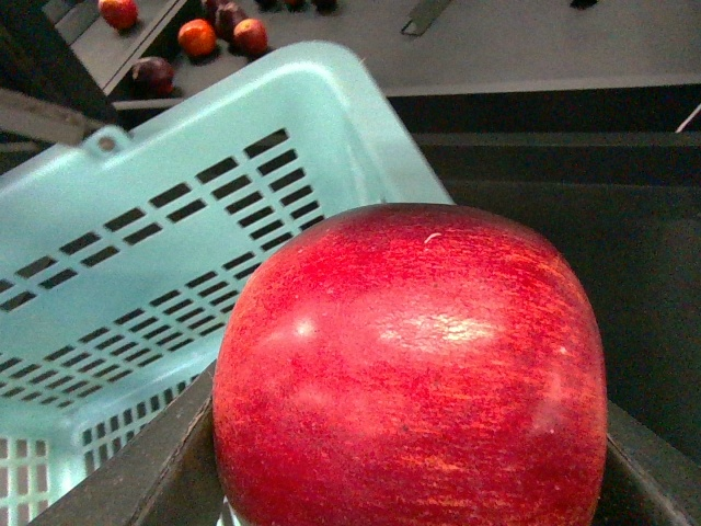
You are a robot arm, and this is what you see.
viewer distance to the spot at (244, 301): 78 mm
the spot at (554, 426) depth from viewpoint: 61 mm
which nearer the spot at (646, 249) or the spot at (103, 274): The spot at (103, 274)
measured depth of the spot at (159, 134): 212 mm
